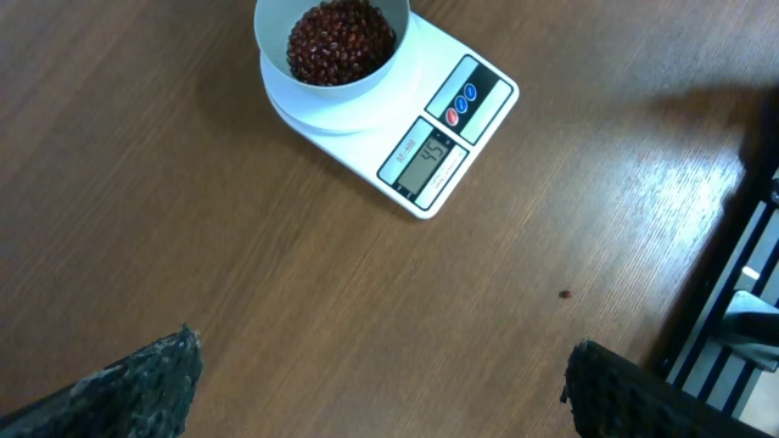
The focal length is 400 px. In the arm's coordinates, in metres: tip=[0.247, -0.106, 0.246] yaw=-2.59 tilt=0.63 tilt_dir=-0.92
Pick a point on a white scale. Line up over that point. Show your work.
White scale: at (407, 134)
Spot straight below the gripper: (409, 307)
Error right in the picture ≈ -0.002 m
Error up in the picture ≈ 0.151 m
Picture right, in the arm's axes = (cos(yaw), sin(yaw)) = (cos(-2.59), sin(-2.59)) = (-0.852, -0.524)
Picture up, in the arm's axes = (-sin(yaw), cos(yaw)) = (0.524, -0.852)
Move = error right × picture right + error up × picture up = -0.002 × (-0.852, -0.524) + 0.151 × (0.524, -0.852) = (0.081, -0.128) m
Target = tip + move = (0.247, -0.106) + (0.081, -0.128) = (0.328, -0.234) m
Distance to move = √(0.081² + (-0.128)²) = 0.151 m
Already lined up (within 0.02 m)? 0.151 ≥ 0.02, so no
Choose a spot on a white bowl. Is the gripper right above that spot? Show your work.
White bowl: at (269, 37)
Spot straight below the gripper: (409, 307)
Error right in the picture ≈ -0.111 m
Error up in the picture ≈ 0.214 m
Picture right, in the arm's axes = (cos(yaw), sin(yaw)) = (cos(-2.59), sin(-2.59)) = (-0.852, -0.524)
Picture up, in the arm's axes = (-sin(yaw), cos(yaw)) = (0.524, -0.852)
Move = error right × picture right + error up × picture up = -0.111 × (-0.852, -0.524) + 0.214 × (0.524, -0.852) = (0.207, -0.124) m
Target = tip + move = (0.247, -0.106) + (0.207, -0.124) = (0.454, -0.230) m
Distance to move = √(0.207² + (-0.124)²) = 0.241 m
Lined up (within 0.02 m)? 0.241 ≥ 0.02, so no
